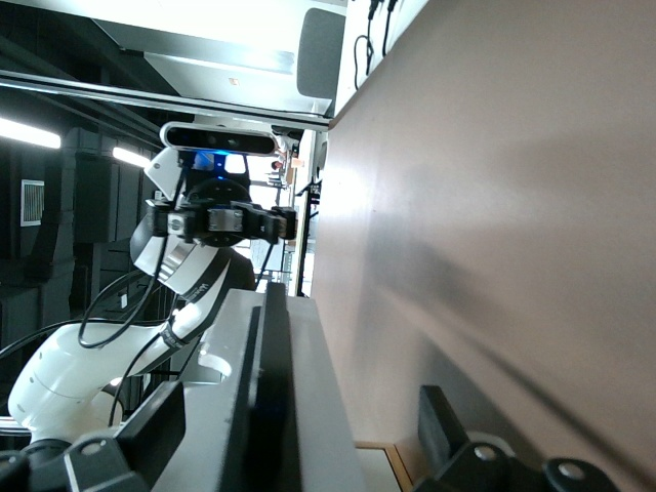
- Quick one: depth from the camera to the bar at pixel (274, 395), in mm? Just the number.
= 150
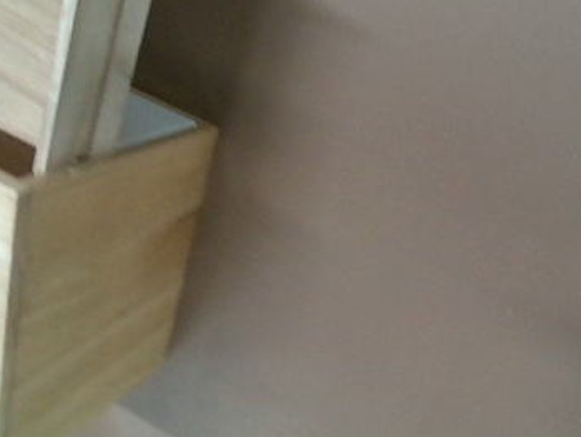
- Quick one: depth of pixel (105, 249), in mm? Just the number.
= 470
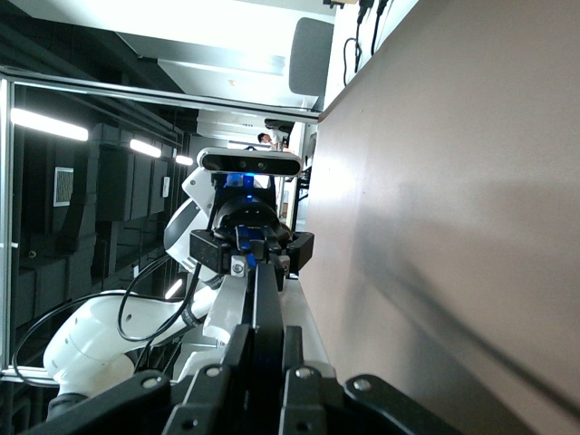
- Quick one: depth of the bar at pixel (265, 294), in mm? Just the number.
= 181
